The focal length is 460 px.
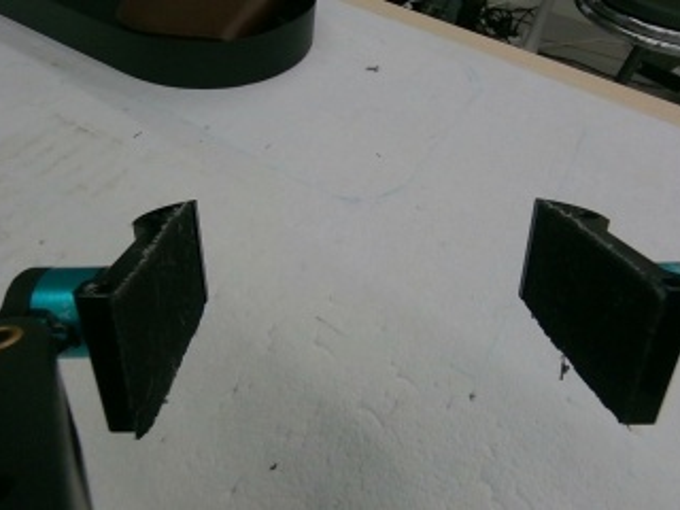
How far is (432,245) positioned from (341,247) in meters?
0.043

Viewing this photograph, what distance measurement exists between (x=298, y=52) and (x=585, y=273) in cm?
26.4

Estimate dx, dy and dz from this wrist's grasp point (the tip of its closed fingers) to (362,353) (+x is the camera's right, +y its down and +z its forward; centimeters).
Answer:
(0.3, 3.1, 6.4)

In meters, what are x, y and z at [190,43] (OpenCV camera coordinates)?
(-0.085, -0.120, 0.259)

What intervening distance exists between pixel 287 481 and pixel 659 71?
6.844 ft

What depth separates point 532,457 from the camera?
158 mm

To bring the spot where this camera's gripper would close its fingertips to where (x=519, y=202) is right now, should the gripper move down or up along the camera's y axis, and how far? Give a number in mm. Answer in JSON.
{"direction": "up", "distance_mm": 33}

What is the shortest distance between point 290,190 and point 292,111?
0.069 metres

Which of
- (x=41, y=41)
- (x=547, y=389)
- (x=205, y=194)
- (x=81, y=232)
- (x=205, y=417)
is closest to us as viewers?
(x=205, y=417)

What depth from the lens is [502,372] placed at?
0.178m

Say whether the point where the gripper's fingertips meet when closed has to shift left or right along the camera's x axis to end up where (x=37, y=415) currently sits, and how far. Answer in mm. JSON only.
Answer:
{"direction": "left", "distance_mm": 41}

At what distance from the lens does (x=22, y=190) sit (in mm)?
213

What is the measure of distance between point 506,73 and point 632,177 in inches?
4.61

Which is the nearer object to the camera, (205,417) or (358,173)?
(205,417)

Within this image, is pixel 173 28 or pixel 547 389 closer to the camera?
pixel 547 389

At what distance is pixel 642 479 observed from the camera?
158 millimetres

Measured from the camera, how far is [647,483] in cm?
15.7

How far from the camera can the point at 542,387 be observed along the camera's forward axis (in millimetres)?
176

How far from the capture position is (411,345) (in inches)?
7.14

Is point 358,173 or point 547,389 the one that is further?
point 358,173

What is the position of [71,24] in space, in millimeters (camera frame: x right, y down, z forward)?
(-167, -144, 281)

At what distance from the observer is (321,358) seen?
174 millimetres

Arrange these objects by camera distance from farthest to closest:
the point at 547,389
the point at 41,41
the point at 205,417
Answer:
1. the point at 41,41
2. the point at 547,389
3. the point at 205,417

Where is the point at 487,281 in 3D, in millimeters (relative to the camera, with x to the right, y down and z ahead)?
(65, 12, 206)

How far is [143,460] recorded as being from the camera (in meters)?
0.144

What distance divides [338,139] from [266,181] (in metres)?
0.055

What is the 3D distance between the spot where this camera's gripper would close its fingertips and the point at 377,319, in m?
0.078
